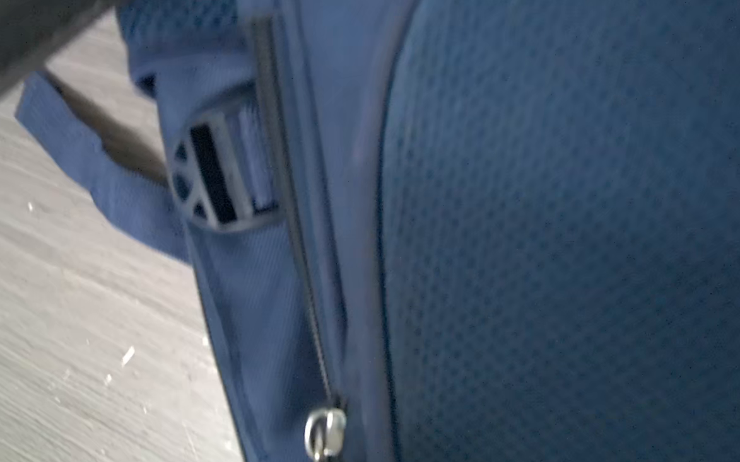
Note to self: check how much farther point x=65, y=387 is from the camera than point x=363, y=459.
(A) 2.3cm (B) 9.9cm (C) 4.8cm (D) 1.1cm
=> (B) 9.9cm
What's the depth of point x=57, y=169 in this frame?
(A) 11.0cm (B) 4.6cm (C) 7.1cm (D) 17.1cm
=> (D) 17.1cm
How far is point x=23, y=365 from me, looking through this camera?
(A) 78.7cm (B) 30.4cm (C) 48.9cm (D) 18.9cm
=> (D) 18.9cm
